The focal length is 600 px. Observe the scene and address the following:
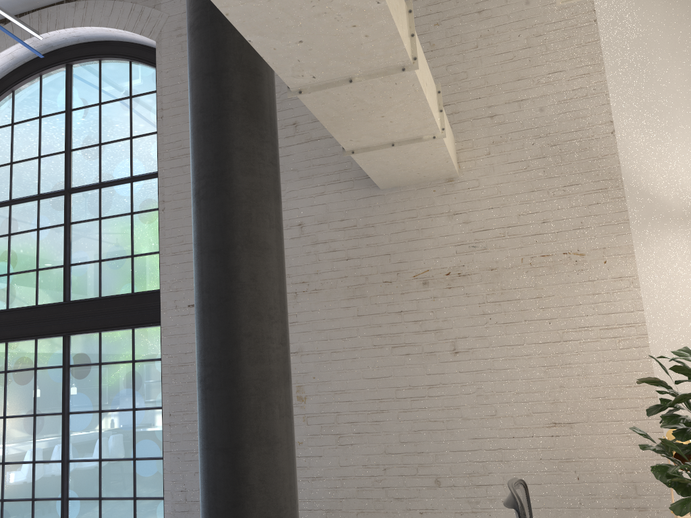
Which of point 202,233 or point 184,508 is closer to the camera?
point 202,233

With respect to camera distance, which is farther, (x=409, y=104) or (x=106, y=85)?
(x=106, y=85)

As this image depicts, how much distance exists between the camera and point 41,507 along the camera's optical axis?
17.8 feet

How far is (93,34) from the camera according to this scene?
19.1ft

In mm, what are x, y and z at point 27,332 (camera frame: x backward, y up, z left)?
(-5679, -614, 3020)

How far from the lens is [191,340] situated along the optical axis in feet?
15.9

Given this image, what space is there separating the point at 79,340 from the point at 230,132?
319 cm

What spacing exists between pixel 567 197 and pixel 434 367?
150 centimetres

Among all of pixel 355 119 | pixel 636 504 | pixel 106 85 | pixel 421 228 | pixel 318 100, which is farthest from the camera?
pixel 106 85

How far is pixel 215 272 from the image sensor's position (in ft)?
10.7

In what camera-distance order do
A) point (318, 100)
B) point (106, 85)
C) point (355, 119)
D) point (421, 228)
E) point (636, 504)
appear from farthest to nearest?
point (106, 85) > point (421, 228) > point (636, 504) > point (355, 119) > point (318, 100)

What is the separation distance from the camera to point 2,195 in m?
6.11

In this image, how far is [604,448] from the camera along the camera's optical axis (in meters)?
3.83

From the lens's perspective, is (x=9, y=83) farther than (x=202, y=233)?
Yes

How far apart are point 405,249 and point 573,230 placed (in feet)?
3.83

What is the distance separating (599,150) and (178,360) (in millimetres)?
3549

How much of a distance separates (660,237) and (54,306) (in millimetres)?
5123

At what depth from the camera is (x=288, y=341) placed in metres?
3.39

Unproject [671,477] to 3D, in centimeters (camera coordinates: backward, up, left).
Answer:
(-175, -61, -95)

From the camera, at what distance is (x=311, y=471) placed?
4385mm

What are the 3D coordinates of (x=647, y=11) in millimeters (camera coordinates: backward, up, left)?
(-4150, 1779, -2094)

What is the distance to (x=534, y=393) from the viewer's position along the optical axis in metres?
4.01

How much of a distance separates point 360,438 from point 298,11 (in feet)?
9.92
